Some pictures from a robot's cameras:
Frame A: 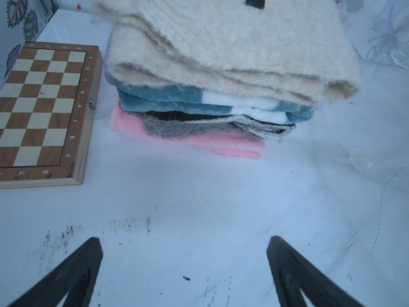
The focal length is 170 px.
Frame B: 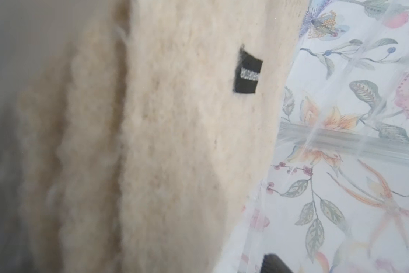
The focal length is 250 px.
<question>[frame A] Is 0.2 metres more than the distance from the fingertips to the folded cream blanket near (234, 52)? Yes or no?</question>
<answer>Yes</answer>
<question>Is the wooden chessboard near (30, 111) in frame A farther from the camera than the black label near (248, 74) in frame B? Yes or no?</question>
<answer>Yes</answer>
